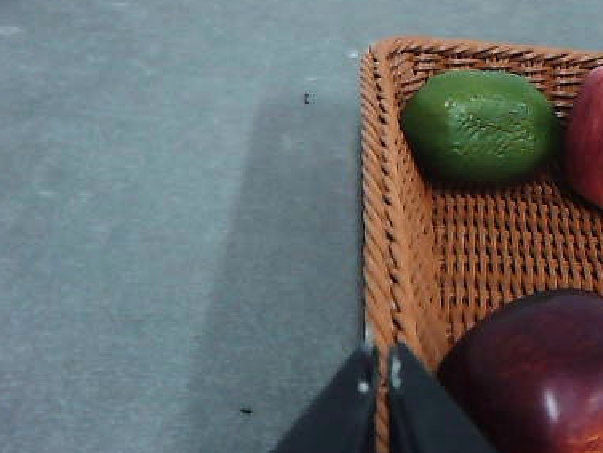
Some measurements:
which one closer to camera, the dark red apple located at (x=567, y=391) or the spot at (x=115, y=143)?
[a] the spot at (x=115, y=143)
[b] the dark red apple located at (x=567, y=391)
b
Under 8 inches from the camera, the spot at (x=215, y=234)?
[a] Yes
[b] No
b
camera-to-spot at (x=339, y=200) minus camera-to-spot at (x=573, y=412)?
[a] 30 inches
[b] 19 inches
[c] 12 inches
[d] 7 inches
d
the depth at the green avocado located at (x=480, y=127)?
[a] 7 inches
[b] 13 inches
b
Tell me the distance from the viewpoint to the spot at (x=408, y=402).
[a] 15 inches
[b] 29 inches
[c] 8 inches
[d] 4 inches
d
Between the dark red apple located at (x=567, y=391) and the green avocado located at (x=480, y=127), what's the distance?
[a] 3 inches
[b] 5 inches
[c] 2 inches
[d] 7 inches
d
